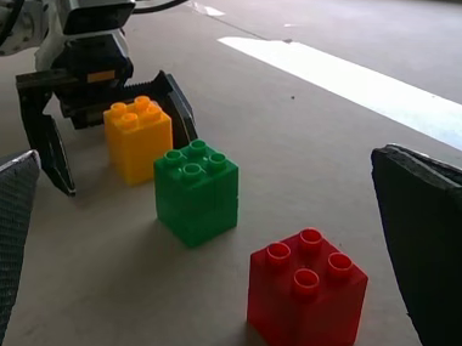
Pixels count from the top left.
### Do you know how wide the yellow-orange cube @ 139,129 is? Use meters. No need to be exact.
around 0.04 m

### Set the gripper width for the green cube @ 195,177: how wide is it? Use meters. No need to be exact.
around 0.04 m

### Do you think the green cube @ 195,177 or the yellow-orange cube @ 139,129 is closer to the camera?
the green cube

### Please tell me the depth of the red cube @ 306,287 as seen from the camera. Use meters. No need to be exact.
around 0.16 m

